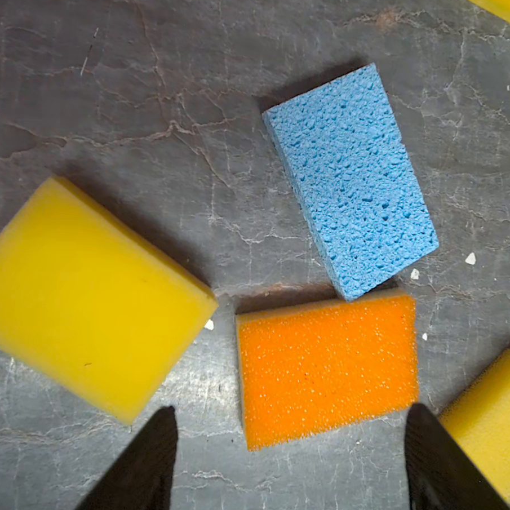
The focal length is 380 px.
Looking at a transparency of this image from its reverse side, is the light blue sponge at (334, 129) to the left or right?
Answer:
Left.
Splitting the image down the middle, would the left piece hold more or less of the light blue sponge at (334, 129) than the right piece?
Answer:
Less.
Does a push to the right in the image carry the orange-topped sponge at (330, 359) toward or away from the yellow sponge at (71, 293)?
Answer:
Away from.
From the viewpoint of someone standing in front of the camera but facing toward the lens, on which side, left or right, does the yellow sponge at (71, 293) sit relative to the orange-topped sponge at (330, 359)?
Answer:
Right.
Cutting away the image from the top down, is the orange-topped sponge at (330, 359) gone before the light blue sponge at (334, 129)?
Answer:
No.
